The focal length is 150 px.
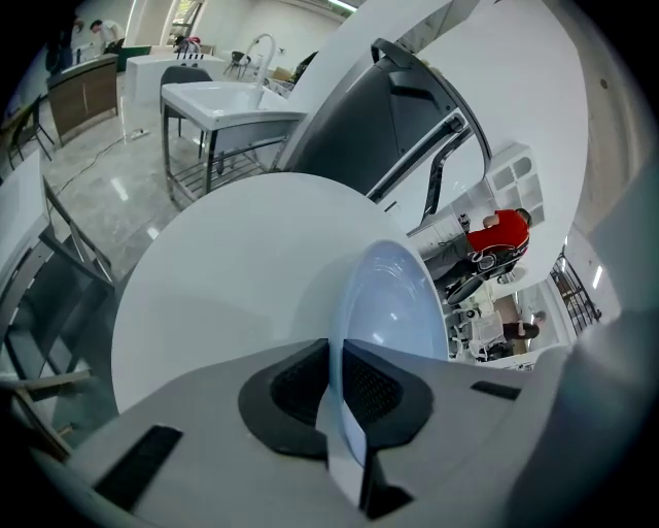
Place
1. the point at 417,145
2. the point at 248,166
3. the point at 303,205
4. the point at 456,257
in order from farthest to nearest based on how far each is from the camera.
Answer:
the point at 456,257
the point at 248,166
the point at 417,145
the point at 303,205

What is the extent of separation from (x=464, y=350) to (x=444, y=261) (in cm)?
198.9

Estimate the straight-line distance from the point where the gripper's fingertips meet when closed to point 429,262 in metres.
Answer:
1.691

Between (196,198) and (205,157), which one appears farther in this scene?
(196,198)

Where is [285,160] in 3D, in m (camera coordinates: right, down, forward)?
(-0.339, -0.799, 1.053)

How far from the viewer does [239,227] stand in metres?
0.122

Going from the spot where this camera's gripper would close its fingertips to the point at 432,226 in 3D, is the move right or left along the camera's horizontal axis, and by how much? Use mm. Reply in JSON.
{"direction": "right", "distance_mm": 1013}

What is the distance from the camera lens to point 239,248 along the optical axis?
0.118m

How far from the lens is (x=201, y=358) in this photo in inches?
3.11

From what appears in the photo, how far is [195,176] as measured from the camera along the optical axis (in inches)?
30.44

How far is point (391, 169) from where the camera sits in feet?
1.730

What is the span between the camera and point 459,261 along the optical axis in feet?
4.359

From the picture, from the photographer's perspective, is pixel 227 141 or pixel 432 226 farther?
pixel 432 226

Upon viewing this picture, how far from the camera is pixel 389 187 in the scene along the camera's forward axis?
0.584 metres

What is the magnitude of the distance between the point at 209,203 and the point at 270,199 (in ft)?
0.194

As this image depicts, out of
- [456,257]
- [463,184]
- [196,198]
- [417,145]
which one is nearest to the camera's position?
[417,145]

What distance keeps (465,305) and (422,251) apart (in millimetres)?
1905

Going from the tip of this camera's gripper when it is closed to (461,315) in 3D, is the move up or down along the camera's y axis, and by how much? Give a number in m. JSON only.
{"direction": "down", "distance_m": 1.008}

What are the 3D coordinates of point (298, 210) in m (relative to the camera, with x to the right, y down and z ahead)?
(-0.035, -0.059, 0.166)

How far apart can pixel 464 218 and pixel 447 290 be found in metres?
0.775

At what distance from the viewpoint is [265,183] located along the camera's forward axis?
0.148 meters

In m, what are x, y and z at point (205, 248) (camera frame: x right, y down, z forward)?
(-0.095, -0.012, 0.101)

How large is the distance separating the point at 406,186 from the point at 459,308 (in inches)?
123.95

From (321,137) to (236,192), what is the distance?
0.611 m

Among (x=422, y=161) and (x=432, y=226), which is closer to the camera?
(x=422, y=161)

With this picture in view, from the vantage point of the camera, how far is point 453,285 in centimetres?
131.2

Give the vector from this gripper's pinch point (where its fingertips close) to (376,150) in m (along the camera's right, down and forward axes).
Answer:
(0.167, -0.477, 0.383)
